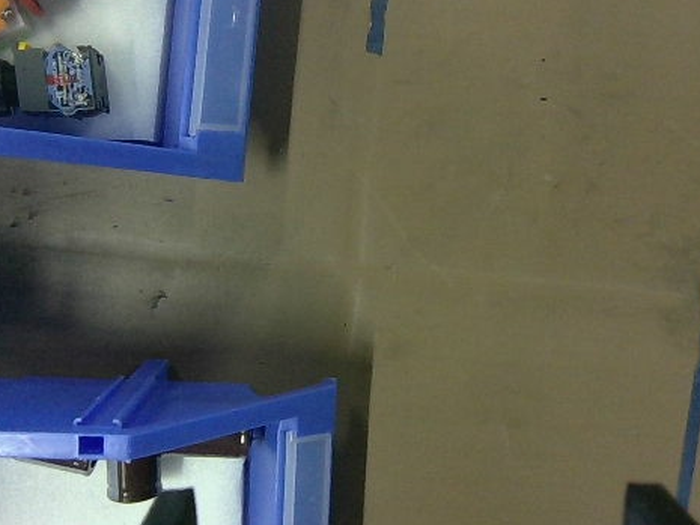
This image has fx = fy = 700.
Query: I need to know: is point (529, 152) over 79 centimetres from the camera? Reply YES or NO.
Result: NO.
Query: Camera distance of point (322, 265)?
Result: Around 43.5 centimetres.
Query: does point (184, 226) sit further than 20 centimetres away from the lens
Reply YES or NO.
Result: YES.
